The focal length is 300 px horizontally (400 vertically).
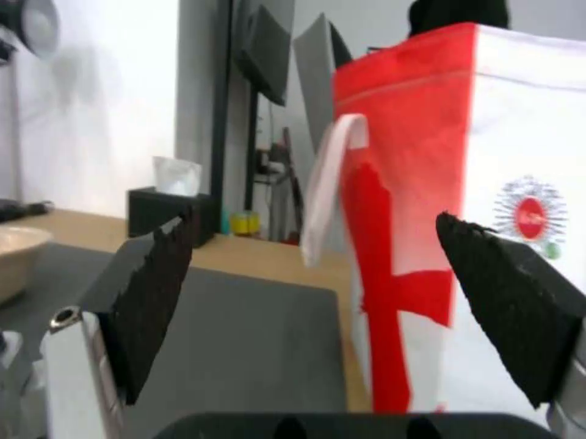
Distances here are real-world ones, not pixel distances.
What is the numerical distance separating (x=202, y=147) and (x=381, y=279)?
37.39 inches

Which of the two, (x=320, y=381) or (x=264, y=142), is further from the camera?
(x=264, y=142)

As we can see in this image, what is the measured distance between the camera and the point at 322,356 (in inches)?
16.59

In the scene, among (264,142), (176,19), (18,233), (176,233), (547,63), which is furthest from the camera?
(264,142)

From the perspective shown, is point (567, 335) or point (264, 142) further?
point (264, 142)

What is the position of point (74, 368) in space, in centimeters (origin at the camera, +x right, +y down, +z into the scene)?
(-4.6, 2.4, 6.2)

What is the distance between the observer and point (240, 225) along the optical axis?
44.70 inches

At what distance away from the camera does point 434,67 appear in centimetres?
21.1

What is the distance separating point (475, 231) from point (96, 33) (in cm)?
110.8

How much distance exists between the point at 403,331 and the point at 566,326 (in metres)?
0.167

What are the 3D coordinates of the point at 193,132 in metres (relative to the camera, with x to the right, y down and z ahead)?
(-0.333, -0.224, 1.003)

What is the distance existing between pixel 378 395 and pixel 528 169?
179 mm

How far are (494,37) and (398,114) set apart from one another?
70mm

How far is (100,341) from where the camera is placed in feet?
0.230

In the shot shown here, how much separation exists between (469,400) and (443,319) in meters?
0.047

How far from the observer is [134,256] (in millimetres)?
89

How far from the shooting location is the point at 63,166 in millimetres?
945

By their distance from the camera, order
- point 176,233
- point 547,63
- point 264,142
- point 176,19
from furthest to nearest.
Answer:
1. point 264,142
2. point 176,19
3. point 547,63
4. point 176,233

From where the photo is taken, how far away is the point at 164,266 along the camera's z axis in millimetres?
96

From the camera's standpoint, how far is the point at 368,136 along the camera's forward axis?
0.848 ft

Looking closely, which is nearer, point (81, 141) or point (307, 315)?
point (307, 315)

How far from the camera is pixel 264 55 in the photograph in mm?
1069

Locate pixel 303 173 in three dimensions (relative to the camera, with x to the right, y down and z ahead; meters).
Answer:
(0.109, -0.339, 2.892)
